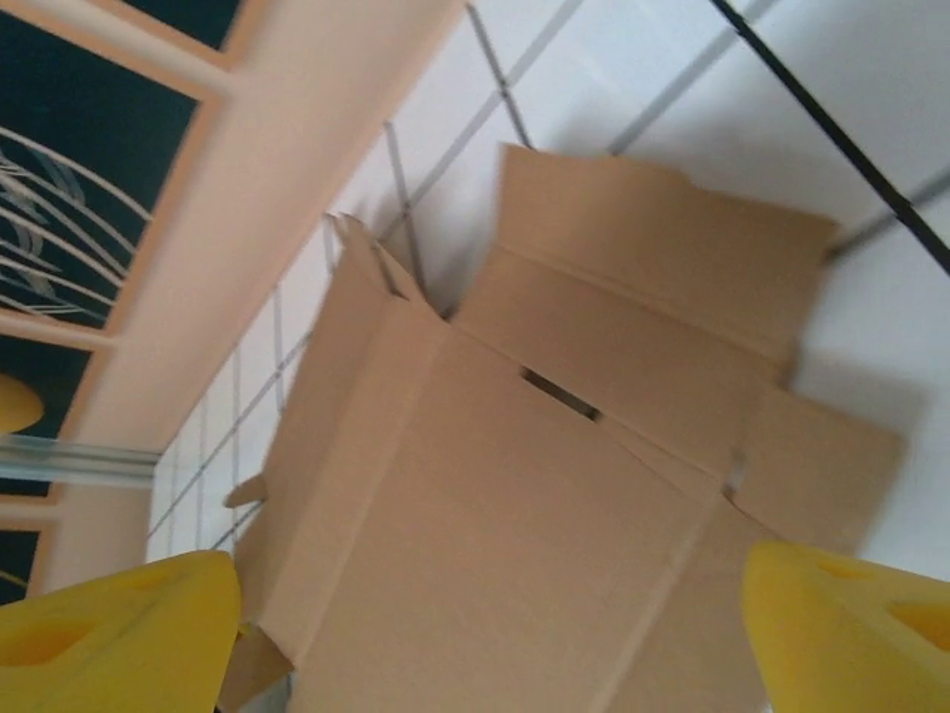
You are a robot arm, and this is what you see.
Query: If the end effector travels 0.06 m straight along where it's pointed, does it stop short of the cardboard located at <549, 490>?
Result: Yes
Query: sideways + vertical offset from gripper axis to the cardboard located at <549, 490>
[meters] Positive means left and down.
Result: -0.026, 0.070
